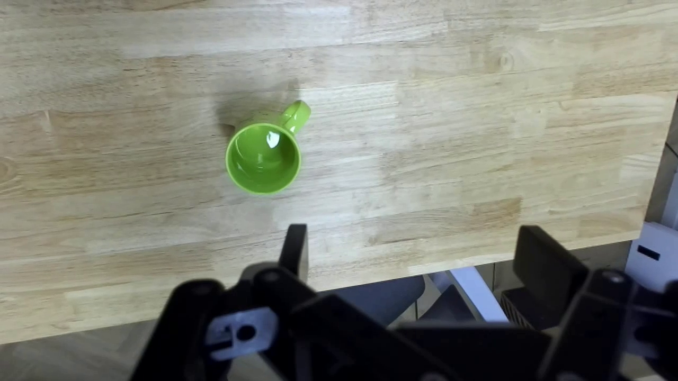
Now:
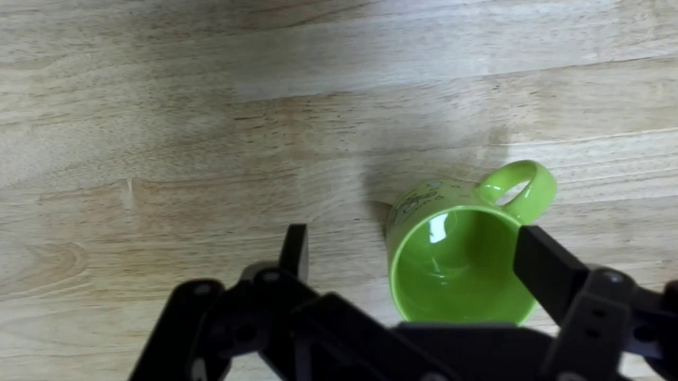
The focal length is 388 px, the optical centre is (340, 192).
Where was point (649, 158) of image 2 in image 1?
[373, 98]
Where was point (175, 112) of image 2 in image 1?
[78, 64]
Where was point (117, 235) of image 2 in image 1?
[40, 150]
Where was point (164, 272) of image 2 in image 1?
[80, 174]
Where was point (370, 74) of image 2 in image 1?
[213, 44]
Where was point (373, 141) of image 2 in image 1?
[219, 86]
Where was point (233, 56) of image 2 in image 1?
[118, 27]
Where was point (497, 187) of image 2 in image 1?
[286, 114]
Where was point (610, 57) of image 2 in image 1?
[350, 41]
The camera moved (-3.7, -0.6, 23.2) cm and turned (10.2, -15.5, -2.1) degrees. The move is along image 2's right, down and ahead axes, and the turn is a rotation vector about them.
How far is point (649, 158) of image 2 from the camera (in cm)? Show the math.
Same point in image 1: (373, 98)
Lens distortion: small
With the camera's turn undone = (373, 98) rotated by (-10.2, 15.5, 2.1) degrees = (484, 169)
Disparity in x = 484 − 649 = -165 px
Pixels from centre = 484 − 340 = 144 px
Depth = (focal length × move right − pixels from centre × move ahead) ÷ disparity = (388 × (-3.7) − 144 × 23.2) ÷ (-165) = (-1435.6 − 3340.8) ÷ (-165) = -4776.4 ÷ (-165) = 28.9 cm
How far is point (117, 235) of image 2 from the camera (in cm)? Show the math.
Same point in image 1: (40, 150)
Lens distortion: small
With the camera's turn undone = (40, 150) rotated by (-10.2, 15.5, 2.1) degrees = (183, 213)
Disparity in x = 183 − 117 = 66 px
Pixels from centre = 183 − 340 = -157 px
Depth = (focal length × move right − pixels from centre × move ahead) ÷ disparity = (388 × (-3.7) − (-157) × 23.2) ÷ 66 = (-1435.6 − (-3642.4)) ÷ 66 = 2206.8 ÷ 66 = 33.4 cm
